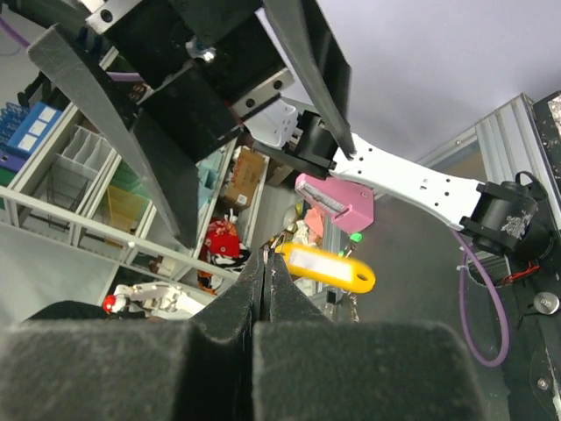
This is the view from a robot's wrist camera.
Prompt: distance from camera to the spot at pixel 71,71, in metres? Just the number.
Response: 0.162

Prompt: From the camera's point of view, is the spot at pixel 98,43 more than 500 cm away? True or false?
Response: false

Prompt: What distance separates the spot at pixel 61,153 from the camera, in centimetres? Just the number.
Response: 191.8

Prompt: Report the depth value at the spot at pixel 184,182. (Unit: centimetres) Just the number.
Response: 18.6

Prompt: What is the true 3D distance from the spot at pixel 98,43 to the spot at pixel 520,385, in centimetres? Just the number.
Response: 286.3

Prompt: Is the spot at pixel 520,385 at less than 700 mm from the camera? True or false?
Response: true

